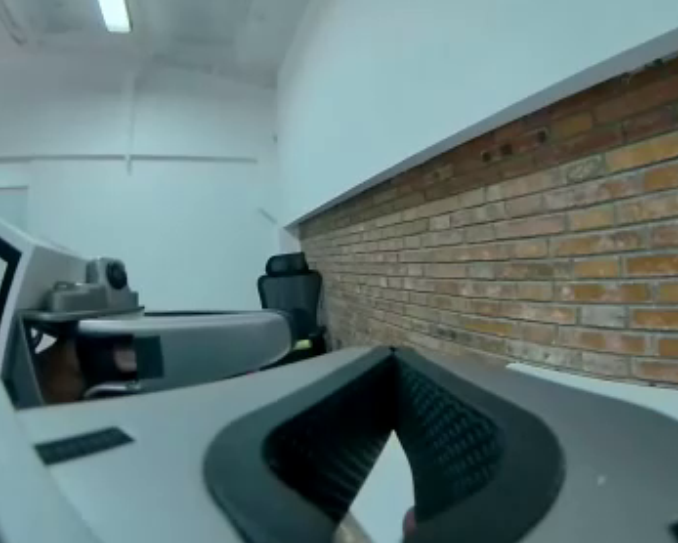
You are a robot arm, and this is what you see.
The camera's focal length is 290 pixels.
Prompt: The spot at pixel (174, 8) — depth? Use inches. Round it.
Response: 71 inches.

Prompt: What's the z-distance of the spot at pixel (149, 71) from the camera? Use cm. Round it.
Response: 247 centimetres.

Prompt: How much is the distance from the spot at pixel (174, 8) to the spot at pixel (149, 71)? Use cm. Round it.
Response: 87 centimetres.

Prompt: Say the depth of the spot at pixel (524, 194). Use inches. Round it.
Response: 26 inches.

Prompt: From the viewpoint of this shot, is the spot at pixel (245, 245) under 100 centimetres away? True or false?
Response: False.

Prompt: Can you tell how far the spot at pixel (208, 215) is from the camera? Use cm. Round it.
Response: 274 centimetres.

